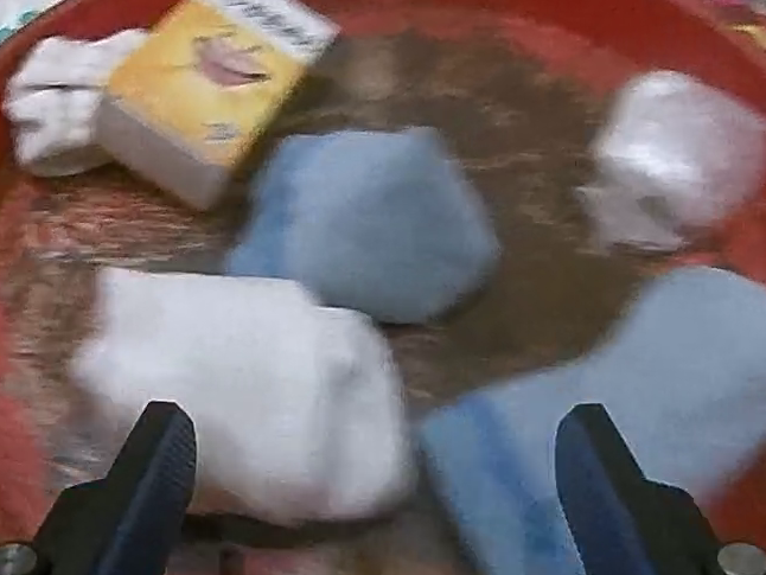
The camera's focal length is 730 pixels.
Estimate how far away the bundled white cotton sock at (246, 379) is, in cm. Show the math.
True size ≈ 5.3 cm
Endpoints: (237, 512), (253, 277)
Size in pixels = √((253 - 237)² + (512 - 277)²) = 236 px
Distance from the camera = focal length × true size / size in pixels = 730 × 5.3 / 236 = 16.4 cm
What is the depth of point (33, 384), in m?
0.196
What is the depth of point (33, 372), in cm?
19.8
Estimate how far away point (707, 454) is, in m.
0.141
